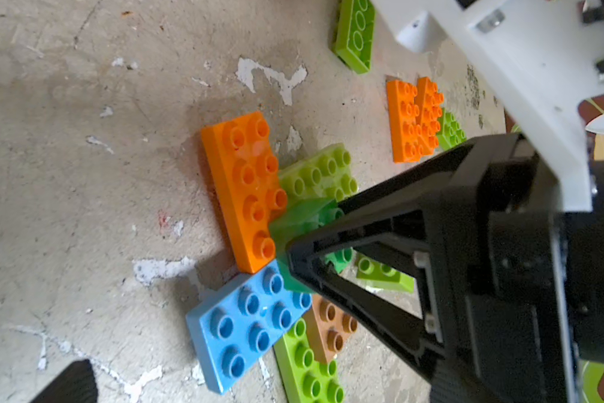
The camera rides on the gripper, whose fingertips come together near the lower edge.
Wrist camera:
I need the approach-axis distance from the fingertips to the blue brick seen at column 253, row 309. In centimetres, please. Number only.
7
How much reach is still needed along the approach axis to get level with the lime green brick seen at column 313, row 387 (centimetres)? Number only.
8
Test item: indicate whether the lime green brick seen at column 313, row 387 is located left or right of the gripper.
right
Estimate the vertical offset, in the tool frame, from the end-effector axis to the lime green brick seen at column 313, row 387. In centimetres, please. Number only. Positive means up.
-11
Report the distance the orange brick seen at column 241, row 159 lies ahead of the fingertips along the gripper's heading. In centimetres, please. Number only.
10
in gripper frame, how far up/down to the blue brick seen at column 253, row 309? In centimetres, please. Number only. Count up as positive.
-5
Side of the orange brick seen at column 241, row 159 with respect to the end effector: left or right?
left
